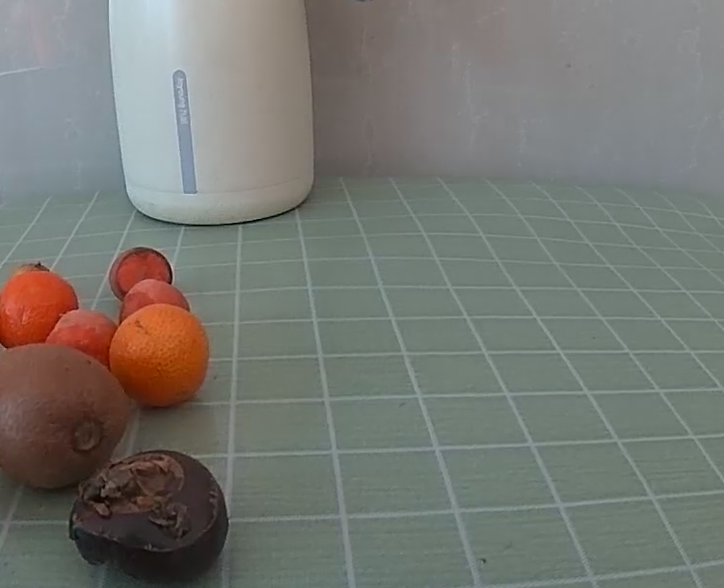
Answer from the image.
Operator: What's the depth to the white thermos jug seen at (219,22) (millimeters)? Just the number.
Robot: 406
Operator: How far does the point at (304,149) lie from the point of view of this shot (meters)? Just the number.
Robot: 0.471
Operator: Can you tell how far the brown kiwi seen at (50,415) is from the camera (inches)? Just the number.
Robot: 8.1
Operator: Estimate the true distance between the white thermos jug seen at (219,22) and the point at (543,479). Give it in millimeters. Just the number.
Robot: 314
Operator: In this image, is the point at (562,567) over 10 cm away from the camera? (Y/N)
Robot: Y.
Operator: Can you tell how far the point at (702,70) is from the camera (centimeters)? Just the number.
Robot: 57.3
